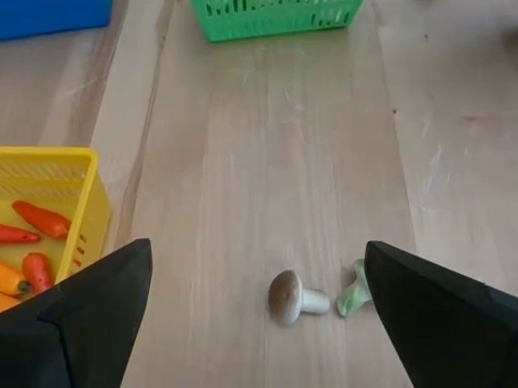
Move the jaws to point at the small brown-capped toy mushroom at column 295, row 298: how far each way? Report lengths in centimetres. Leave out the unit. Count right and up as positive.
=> +2.5, -6.1
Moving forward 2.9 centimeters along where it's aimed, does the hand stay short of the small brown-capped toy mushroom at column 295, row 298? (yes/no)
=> yes
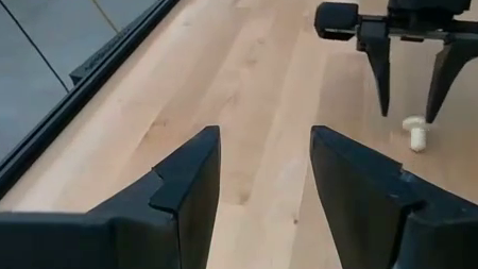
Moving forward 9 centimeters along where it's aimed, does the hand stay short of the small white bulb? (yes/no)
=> yes
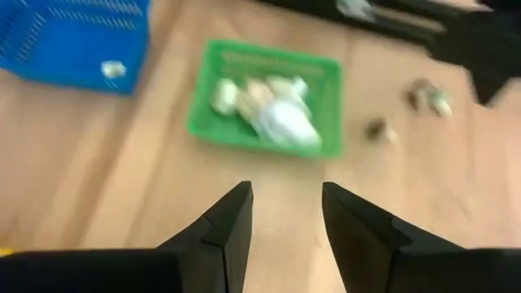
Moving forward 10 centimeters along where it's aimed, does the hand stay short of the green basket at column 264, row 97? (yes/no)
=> yes
